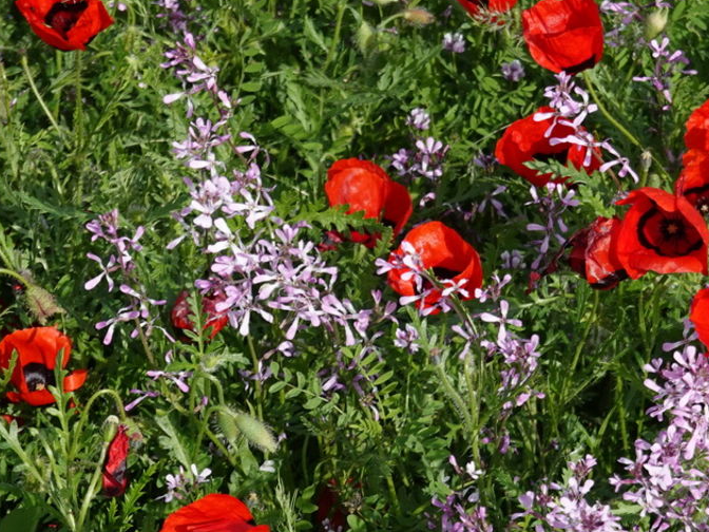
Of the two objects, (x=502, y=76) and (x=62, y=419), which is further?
(x=502, y=76)

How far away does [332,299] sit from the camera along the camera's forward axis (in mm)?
2287

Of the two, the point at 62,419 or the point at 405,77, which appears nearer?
the point at 62,419

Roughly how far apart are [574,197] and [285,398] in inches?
20.5

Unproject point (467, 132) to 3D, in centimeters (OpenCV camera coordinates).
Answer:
(20, -23, 289)

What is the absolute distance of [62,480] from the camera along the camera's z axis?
87.0 inches

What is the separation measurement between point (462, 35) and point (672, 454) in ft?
3.59

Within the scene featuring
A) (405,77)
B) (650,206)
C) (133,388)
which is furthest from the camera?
(405,77)

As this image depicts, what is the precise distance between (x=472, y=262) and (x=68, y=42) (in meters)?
0.71

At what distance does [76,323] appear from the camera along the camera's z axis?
252cm

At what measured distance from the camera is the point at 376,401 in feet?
8.00

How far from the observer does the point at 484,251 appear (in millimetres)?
2754

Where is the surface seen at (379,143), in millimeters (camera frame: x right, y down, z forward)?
(44, -218, 2970)

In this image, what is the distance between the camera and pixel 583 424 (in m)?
2.55

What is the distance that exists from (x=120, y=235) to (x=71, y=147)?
39 cm

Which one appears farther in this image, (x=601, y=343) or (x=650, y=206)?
(x=601, y=343)

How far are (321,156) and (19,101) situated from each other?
51 centimetres

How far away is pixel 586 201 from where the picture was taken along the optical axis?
2403 mm

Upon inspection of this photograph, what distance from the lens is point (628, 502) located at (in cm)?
224

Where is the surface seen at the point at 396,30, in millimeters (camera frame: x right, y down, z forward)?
(75, -427, 3018)

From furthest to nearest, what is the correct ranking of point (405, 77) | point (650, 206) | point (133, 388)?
point (405, 77) → point (133, 388) → point (650, 206)

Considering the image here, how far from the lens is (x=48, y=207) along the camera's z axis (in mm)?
2440

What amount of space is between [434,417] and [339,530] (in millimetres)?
214
